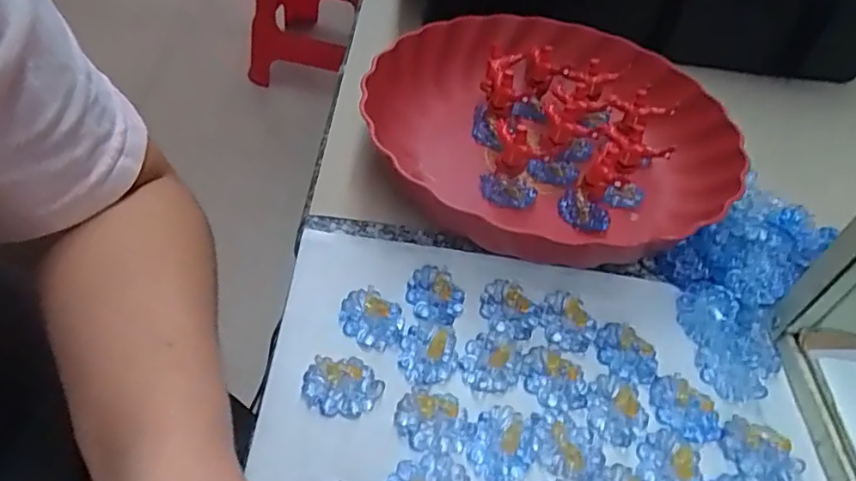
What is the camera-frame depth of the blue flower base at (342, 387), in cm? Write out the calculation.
Edges: (301, 387), (385, 387)
Real span across the view ≈ 4.1 cm
Span in pixels = 385 − 301 = 84 px
Focal length ≈ 600 px
Distance = focal length × real span / span in pixels = 600 × 4.1 / 84 = 29.3 cm
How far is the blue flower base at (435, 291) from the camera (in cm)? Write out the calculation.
Edges: (435, 265), (435, 323)
Real span across the view ≈ 3.2 cm
Span in pixels = 323 − 265 = 58 px
Distance = focal length × real span / span in pixels = 600 × 3.2 / 58 = 33.1 cm
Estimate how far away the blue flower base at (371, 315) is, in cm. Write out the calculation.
Edges: (338, 318), (403, 319)
Real span across the view ≈ 3.5 cm
Span in pixels = √((403 − 338)² + (319 − 318)²) = 65 px
Distance = focal length × real span / span in pixels = 600 × 3.5 / 65 = 32.3 cm
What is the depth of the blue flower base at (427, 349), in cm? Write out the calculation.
Edges: (426, 322), (426, 386)
Real span across the view ≈ 3.3 cm
Span in pixels = 386 − 322 = 64 px
Distance = focal length × real span / span in pixels = 600 × 3.3 / 64 = 30.9 cm
